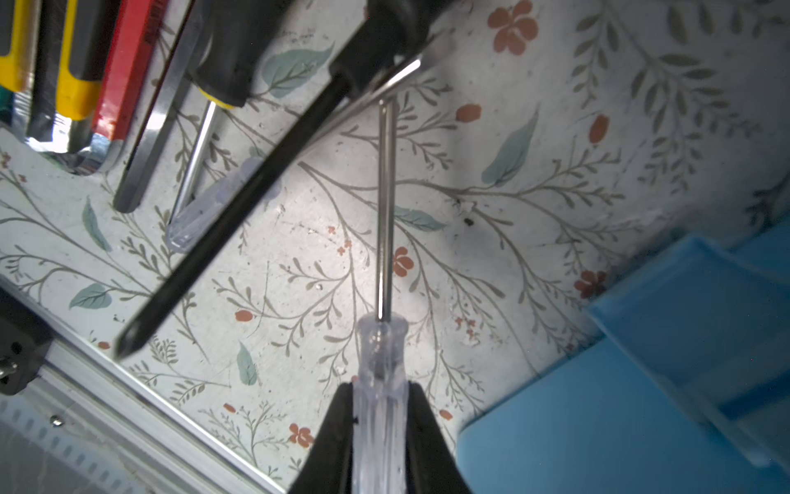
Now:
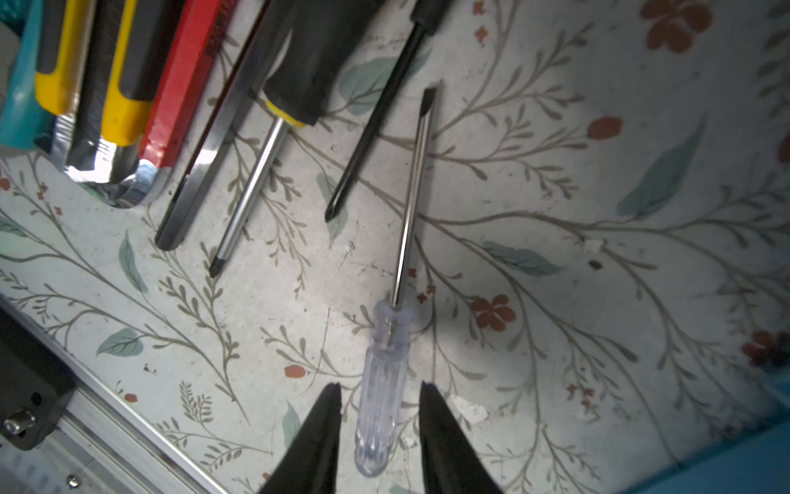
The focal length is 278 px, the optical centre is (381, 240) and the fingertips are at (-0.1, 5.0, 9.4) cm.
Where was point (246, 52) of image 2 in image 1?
[179, 42]
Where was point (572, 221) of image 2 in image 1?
[450, 187]
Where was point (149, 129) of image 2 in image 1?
[100, 106]
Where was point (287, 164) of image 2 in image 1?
[224, 138]
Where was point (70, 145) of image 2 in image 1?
[29, 119]
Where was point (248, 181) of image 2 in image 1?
[192, 153]
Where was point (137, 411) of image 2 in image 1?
[110, 356]
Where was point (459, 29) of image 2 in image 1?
[355, 28]
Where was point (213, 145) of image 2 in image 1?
[158, 121]
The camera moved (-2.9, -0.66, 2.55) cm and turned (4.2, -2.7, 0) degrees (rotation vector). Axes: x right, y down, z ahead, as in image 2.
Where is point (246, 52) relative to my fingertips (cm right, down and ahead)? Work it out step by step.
Match in image 1: (179, 42)
Lens distortion: small
Corrected for the turn = (179, 42) rotated by (-4.2, 2.7, 0) degrees = (207, 77)
Parallax in x = 207 − 246 = -39 px
Pixels from centre = 207 − 381 = -174 px
Depth = (focal length × move right − pixels from centre × move ahead) / parallax = (278 × (-2.9) − (-174) × 2.55) / (-39) = (-806.2 − (-443.7)) / (-39) = -362.5 / (-39) = 9.3 cm
Right of the camera ≈ -4.5 cm
Down from the camera ≈ -5.9 cm
From the fingertips = (right, down, depth) − fingertips = (-4.5, -5.9, 9.3) − (-0.1, 5.0, 9.4) = (-4.4, -10.9, -0.1) cm
Between the fingers? no
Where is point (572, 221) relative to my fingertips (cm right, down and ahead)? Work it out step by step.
Match in image 1: (450, 187)
Lens distortion: small
Corrected for the turn = (450, 187) rotated by (-4.2, 2.7, 0) degrees = (463, 207)
Parallax in x = 463 − 572 = -109 px
Pixels from centre = 463 − 381 = 82 px
Depth = (focal length × move right − pixels from centre × move ahead) / parallax = (278 × (-2.9) − 82 × 2.55) / (-109) = (-806.2 − 209.1) / (-109) = -1015.3 / (-109) = 9.3 cm
Right of the camera = (x − centre x) × depth / focal length = (572 − 381) × 9.3 / 278 = 6.4 cm
Down from the camera = (y − centre y) × depth / focal length = (221 − 240) × 9.3 / 278 = -0.6 cm
From the fingertips = (right, down, depth) − fingertips = (6.4, -0.6, 9.3) − (-0.1, 5.0, 9.4) = (6.5, -5.6, -0.1) cm
Between the fingers? no
